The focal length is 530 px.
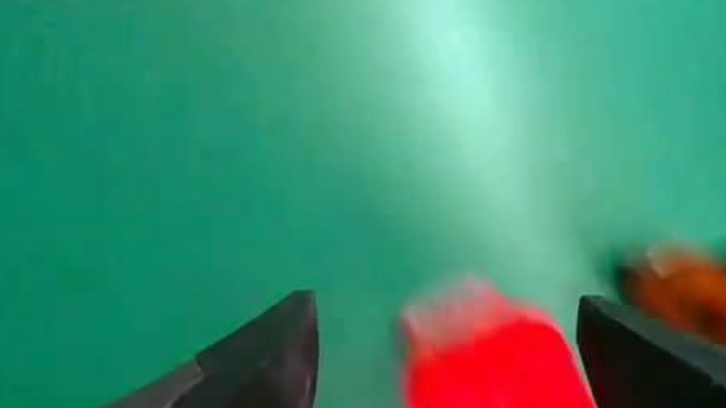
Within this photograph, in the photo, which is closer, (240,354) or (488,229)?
(240,354)

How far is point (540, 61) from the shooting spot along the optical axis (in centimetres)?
22.4

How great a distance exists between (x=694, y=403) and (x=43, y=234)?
0.791ft

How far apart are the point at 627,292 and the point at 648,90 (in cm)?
8.8

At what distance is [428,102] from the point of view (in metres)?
0.226

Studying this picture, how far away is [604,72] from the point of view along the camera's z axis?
8.78 inches

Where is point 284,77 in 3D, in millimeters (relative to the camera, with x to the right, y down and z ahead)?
(-32, -53, 228)

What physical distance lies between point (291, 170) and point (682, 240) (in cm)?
17.1

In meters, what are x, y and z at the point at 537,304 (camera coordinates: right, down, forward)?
(0.075, 0.043, 0.222)

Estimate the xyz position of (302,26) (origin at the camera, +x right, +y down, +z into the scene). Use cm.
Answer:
(-2.5, -7.4, 22.8)

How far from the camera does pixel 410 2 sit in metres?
0.227

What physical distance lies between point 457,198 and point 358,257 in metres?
0.049

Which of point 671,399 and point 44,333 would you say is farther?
point 44,333

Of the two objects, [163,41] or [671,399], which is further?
[163,41]

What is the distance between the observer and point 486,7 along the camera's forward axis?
0.226 meters

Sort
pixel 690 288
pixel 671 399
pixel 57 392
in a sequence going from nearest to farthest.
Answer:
pixel 671 399 → pixel 690 288 → pixel 57 392

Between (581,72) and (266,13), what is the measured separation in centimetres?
13.6

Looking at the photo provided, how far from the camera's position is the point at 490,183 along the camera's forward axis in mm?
224

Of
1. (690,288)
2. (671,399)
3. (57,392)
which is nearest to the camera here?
(671,399)

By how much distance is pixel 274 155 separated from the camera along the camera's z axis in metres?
0.228

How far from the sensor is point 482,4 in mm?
226

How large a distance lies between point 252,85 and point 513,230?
4.95 inches

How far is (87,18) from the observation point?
0.759ft
